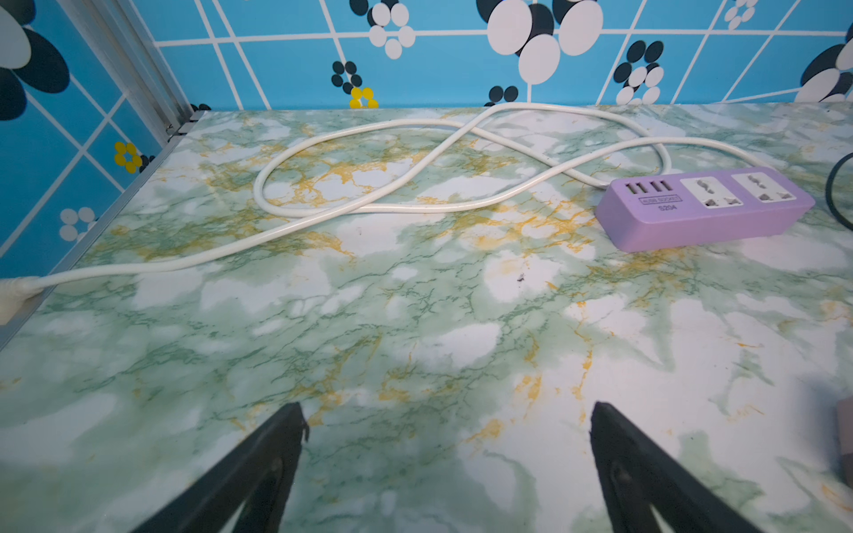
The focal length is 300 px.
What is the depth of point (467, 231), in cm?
24.8
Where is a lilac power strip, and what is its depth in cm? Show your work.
Pixel: (676, 209)
Opposite edges: (702, 172), (708, 242)
Span in pixels = √((708 − 702)² + (242 − 172)²) = 70 px
True span ≈ 5.8 cm
Distance from the camera = focal length × true span ÷ span in pixels = 300 × 5.8 ÷ 70 = 24.9 cm
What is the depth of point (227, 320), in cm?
19.5
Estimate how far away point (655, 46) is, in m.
0.40
